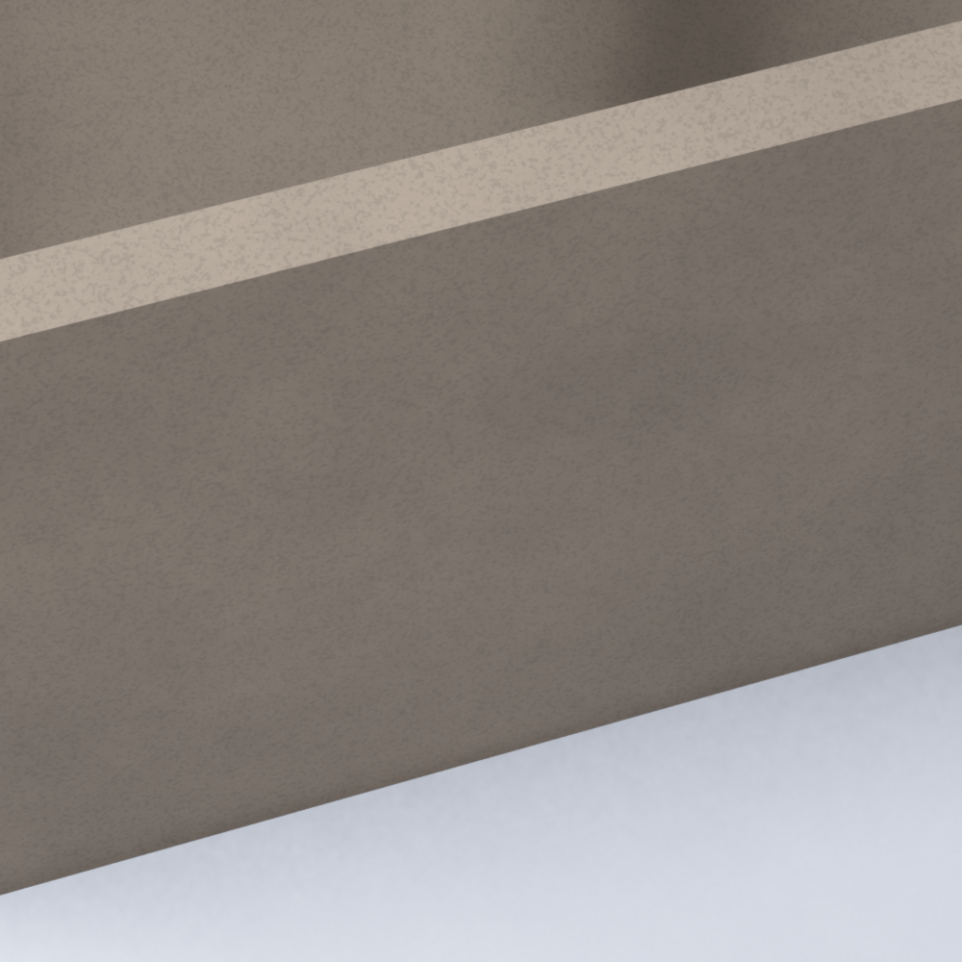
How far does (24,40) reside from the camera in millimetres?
800

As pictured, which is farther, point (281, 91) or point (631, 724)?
point (281, 91)

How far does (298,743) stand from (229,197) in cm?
13.6

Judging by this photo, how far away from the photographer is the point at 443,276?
58.4 cm

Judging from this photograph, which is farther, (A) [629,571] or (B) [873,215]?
(A) [629,571]

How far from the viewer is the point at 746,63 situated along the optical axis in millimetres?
804

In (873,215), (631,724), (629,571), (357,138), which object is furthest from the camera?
(357,138)

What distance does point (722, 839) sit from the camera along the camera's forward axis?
0.714 meters

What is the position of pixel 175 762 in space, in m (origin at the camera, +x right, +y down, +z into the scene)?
(-0.052, 0.048, 0.682)

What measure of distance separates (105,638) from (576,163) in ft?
0.390

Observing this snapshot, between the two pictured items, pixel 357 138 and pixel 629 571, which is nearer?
pixel 629 571

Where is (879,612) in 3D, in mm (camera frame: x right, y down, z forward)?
(73, 24, 724)

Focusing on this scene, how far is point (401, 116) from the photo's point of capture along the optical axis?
79.3cm

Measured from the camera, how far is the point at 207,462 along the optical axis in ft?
1.986

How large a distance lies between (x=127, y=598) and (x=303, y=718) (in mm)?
63

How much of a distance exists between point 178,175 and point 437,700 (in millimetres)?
142

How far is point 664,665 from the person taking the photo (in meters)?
0.713

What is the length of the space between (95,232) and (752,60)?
0.138 m

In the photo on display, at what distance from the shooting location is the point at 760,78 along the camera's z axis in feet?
1.938

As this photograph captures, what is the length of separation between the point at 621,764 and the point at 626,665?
2.3 cm

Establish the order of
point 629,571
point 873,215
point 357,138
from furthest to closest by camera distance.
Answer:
1. point 357,138
2. point 629,571
3. point 873,215

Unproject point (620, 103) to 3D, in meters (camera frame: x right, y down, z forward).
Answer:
(0.028, -0.076, 0.797)

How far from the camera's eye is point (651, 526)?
0.668 metres
